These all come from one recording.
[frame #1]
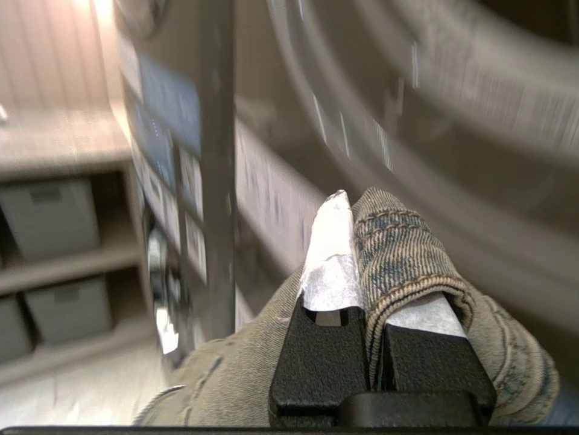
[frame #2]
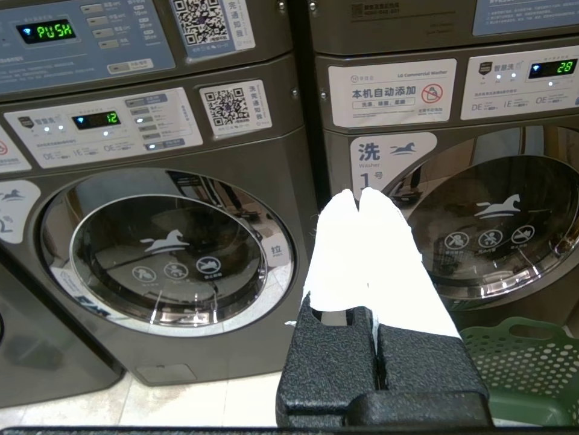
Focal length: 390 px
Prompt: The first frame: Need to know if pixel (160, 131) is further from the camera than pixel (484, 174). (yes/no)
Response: Yes.

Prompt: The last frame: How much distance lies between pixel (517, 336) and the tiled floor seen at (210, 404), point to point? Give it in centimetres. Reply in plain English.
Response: 91.8 centimetres

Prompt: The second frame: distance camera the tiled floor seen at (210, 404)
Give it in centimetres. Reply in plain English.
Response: The camera is 123.7 centimetres from the tiled floor seen at (210, 404).

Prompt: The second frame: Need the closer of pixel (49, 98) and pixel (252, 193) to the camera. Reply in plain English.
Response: Pixel (49, 98) is nearer the lens.

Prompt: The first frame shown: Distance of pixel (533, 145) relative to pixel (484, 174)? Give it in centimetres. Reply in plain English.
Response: The distance is about 2.8 centimetres.

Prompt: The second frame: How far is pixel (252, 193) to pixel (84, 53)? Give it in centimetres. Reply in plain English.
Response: It comes to 34.1 centimetres.

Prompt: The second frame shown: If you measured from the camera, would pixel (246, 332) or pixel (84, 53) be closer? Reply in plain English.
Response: Pixel (84, 53) is the nearer one.

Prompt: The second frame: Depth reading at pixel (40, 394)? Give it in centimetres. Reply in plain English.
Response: 129.8 centimetres.

